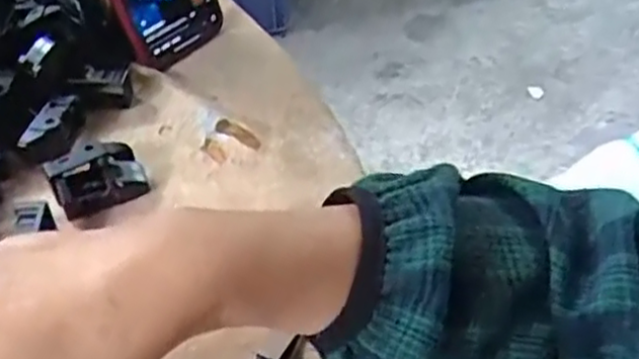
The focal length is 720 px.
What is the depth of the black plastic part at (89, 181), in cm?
39.8
